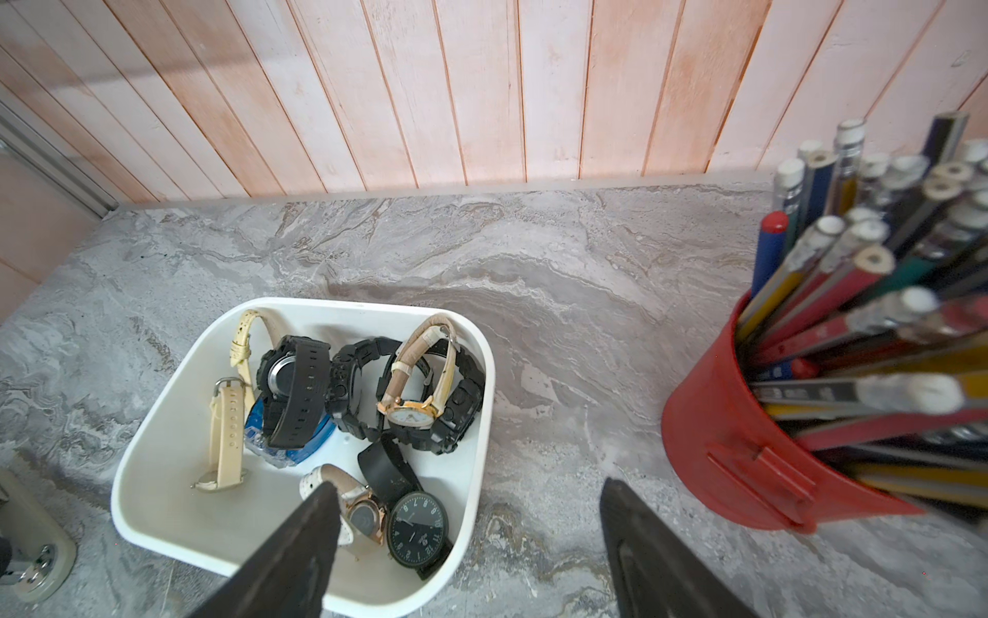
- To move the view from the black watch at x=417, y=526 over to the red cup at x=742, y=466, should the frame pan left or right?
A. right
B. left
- A
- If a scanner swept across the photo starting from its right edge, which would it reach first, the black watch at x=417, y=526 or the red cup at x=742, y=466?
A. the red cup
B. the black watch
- A
